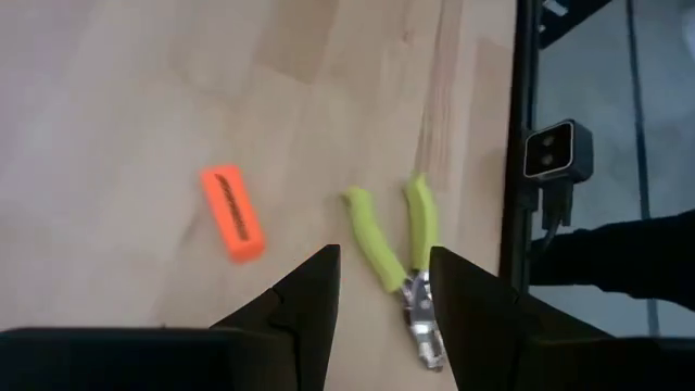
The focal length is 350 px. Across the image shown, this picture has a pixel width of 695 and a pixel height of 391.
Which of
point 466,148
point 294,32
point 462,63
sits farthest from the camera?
point 462,63

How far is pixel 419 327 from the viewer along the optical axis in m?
0.238

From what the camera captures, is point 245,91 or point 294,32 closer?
point 245,91

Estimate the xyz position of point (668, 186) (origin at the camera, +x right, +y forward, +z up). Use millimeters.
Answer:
(1789, 1959, 73)

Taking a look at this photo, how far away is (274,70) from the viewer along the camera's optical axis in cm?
25.2

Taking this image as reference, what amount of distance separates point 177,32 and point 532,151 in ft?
0.961

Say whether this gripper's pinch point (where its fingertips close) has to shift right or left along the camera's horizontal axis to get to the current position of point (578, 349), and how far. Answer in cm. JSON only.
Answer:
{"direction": "right", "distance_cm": 2.0}

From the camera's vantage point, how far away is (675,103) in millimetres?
2213

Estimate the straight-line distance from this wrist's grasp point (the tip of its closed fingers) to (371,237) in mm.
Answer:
122

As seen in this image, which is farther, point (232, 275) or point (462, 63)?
point (462, 63)

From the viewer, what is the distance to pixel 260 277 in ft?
0.708

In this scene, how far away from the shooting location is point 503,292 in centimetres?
7.4

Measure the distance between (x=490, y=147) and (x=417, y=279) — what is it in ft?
0.495

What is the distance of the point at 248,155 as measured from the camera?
9.08 inches

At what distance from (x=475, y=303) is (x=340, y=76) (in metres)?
0.233

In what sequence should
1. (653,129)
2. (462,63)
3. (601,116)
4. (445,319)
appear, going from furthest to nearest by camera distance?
(653,129) → (601,116) → (462,63) → (445,319)

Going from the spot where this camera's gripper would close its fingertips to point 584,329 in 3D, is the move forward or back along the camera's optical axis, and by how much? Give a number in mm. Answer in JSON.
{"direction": "back", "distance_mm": 50}

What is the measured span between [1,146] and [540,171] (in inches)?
14.15

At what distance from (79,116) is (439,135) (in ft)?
0.821

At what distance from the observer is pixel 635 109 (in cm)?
202.3

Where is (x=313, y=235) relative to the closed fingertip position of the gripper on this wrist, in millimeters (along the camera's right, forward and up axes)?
(-35, 125, -5)

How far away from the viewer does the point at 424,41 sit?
1.037 ft

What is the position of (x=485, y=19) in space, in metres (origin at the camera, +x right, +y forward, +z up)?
(0.138, 0.357, 0.185)

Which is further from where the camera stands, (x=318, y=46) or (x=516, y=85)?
(x=516, y=85)

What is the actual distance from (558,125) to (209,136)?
0.272m

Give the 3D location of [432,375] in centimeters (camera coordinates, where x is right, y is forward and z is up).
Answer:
(5.7, 24.5, -12.3)

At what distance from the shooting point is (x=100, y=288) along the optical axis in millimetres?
184
